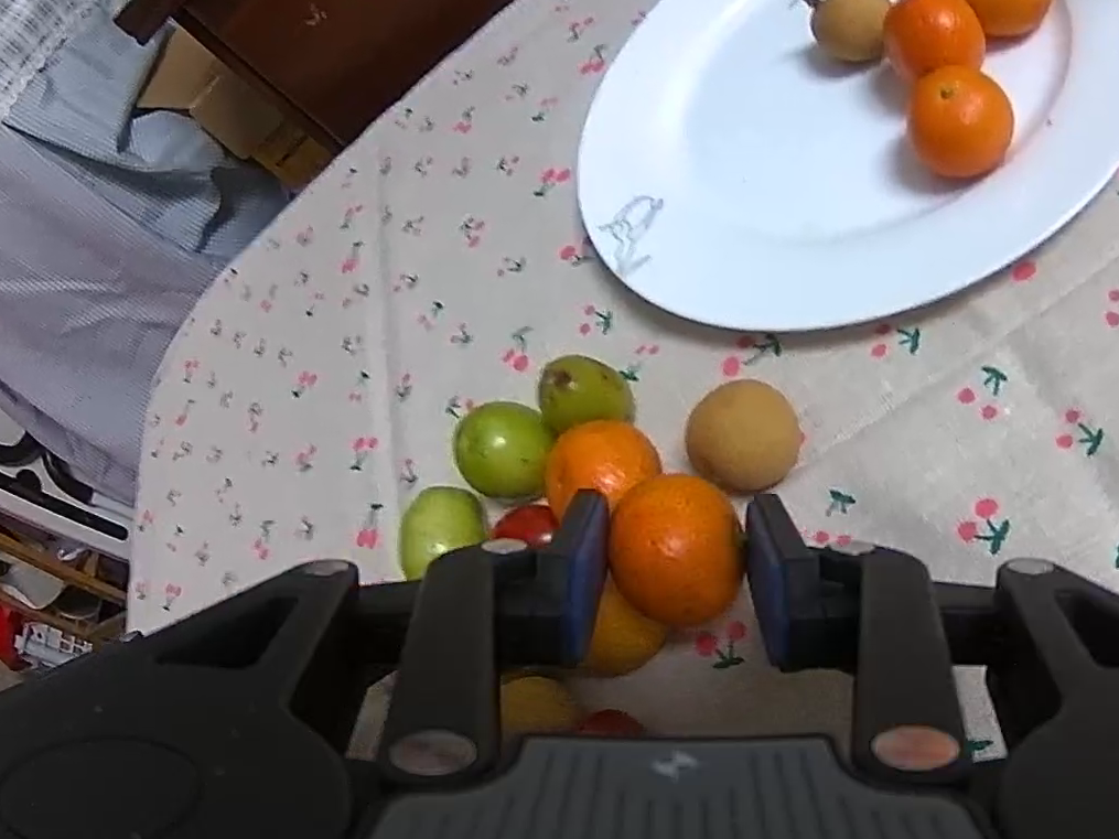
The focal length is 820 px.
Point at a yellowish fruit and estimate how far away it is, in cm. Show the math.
Position in the image: (741, 434)
Edges: (704, 397), (783, 476)
Apparent size = √((783 - 704)² + (476 - 397)²) = 112 px
True size ≈ 2.7 cm
Distance from the camera = focal length × true size / apparent size = 820 × 2.7 / 112 = 19.8 cm
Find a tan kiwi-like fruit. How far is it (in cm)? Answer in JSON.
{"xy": [846, 17], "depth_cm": 24.4}
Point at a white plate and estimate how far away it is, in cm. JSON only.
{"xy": [753, 185], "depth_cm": 25.5}
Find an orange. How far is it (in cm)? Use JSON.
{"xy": [674, 529], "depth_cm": 15.2}
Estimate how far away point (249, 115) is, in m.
0.606
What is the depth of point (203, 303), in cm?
46.1
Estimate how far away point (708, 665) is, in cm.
18.5
